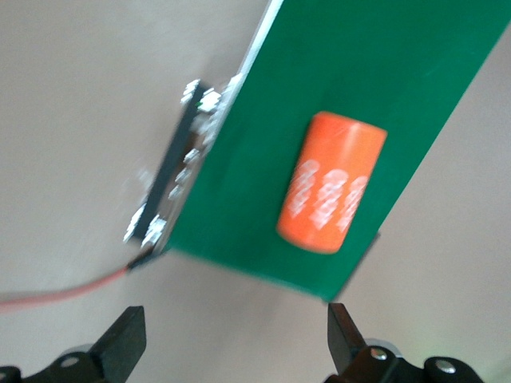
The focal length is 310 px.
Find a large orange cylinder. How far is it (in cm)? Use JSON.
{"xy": [341, 149], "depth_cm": 19.2}
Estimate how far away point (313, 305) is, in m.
0.35
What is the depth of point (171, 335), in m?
0.33
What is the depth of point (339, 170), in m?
0.19
